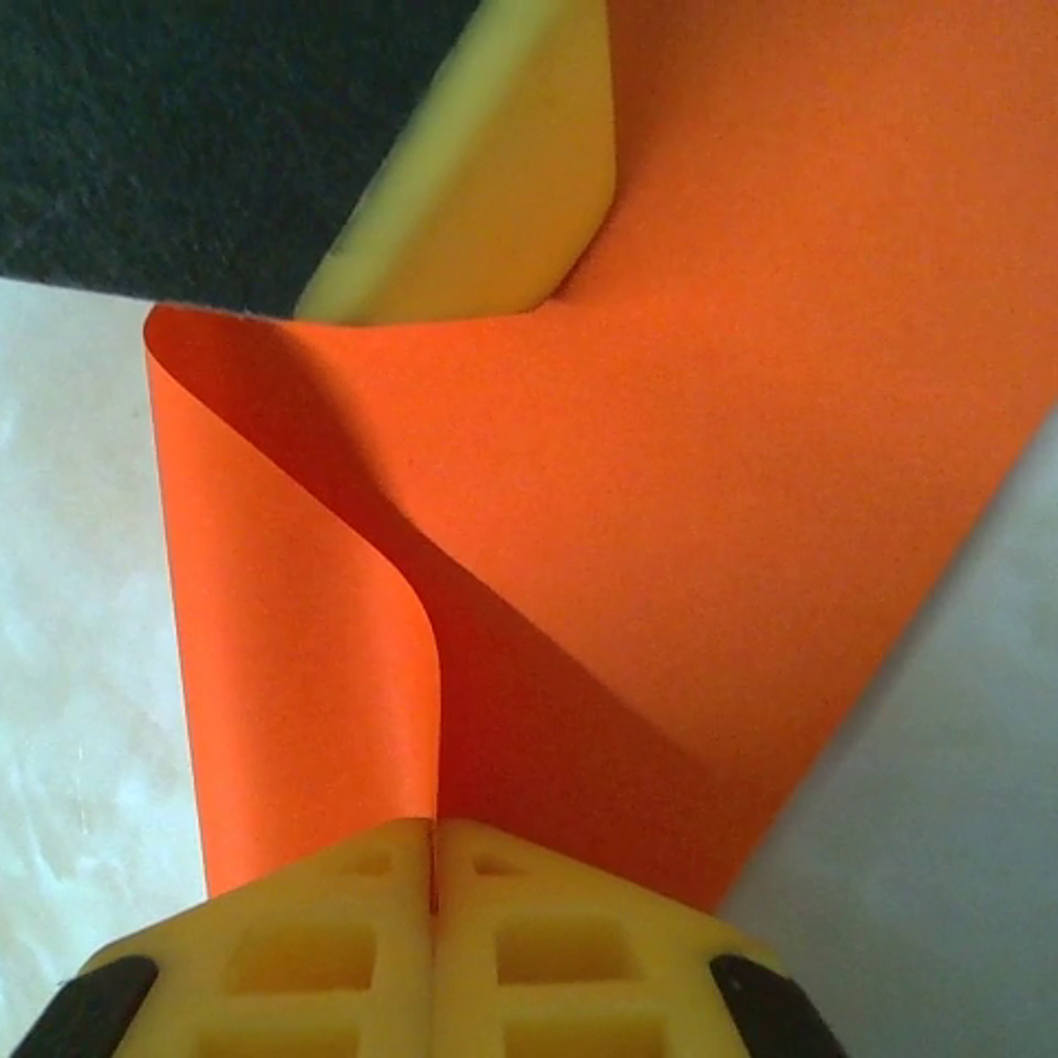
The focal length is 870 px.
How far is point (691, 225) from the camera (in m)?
0.088
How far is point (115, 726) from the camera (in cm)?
12.8
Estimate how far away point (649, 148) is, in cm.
9.0
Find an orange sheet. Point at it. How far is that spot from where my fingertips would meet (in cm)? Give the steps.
Where the fingertips would meet: pixel (429, 866), depth ≈ 9.3 cm
Orange sheet: pixel (558, 574), depth ≈ 9.4 cm
Ahead = object depth - fingertip depth = 9.4 - 9.3 = 0.1 cm
Right of the fingertips ≈ 1.4 cm
Down from the fingertips ≈ -3.1 cm
Total distance = √(ahead² + right² + down²) = √(0.1² + 1.4² + (-3.1)²) = 3.4 cm
